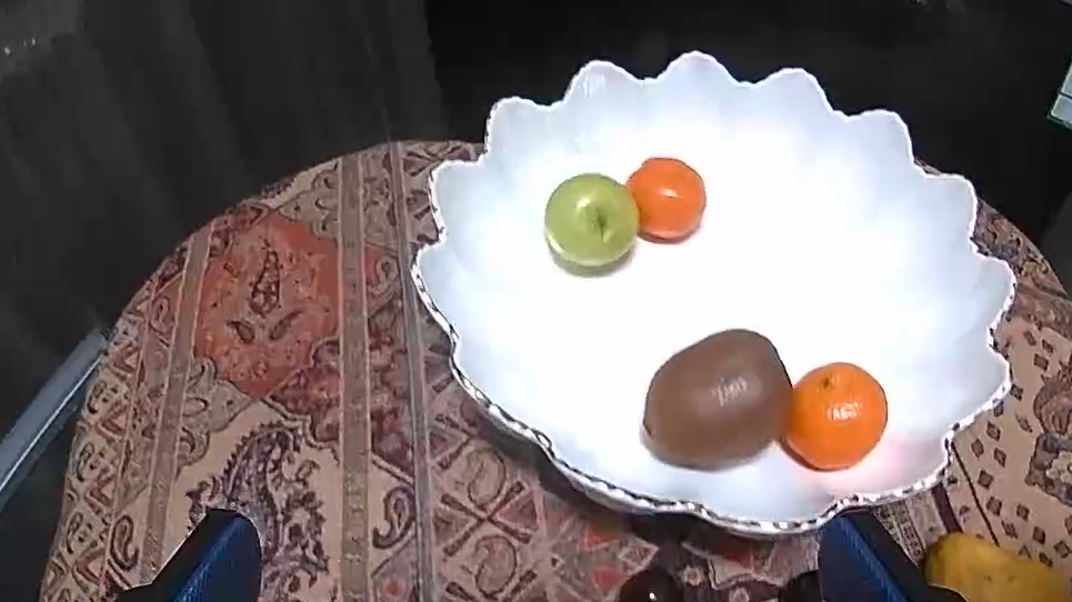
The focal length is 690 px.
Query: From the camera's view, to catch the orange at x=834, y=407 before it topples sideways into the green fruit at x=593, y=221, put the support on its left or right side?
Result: Left
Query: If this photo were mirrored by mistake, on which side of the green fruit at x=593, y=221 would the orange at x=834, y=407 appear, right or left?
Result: Left
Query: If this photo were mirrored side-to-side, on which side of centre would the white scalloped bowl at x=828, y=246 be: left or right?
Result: Left
